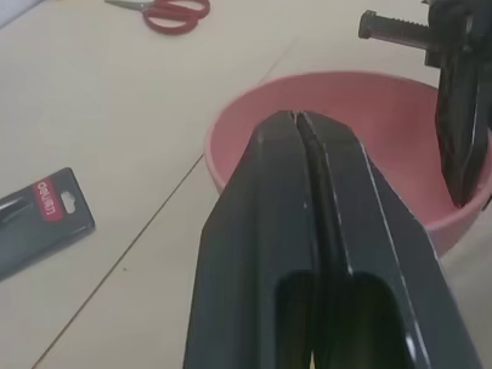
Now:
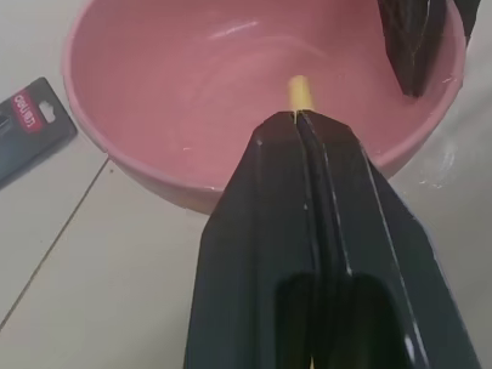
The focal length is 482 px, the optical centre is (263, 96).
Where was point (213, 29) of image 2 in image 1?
hidden
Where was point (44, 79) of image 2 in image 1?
[69, 169]
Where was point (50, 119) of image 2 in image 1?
[70, 210]
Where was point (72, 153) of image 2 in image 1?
[87, 247]
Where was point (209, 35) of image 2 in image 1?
hidden
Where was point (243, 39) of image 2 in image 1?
hidden
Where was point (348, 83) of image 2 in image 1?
hidden
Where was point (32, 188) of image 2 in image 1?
[42, 279]
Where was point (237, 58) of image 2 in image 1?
hidden
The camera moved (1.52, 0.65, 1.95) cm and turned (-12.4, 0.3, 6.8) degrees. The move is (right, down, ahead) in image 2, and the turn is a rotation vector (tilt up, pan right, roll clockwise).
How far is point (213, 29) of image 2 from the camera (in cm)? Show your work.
Match in image 1: hidden, so can't triangulate
Depth ≈ 20.7 cm
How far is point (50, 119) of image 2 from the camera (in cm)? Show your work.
Match in image 1: (70, 210)
Lens distortion: small
Corrected for the turn = (70, 210) rotated by (12.4, -0.3, -6.8) degrees = (82, 125)
Parallax in x = 82 - 50 = 32 px
Pixels from centre = 82 - 263 = -181 px
Depth = (focal length · move right - pixels from centre · move ahead) / parallax = (482 · 1.52 - (-181) · 1.95) / 32 = (732.64 - (-352.95)) / 32 = 1085.59 / 32 = 33.9 cm
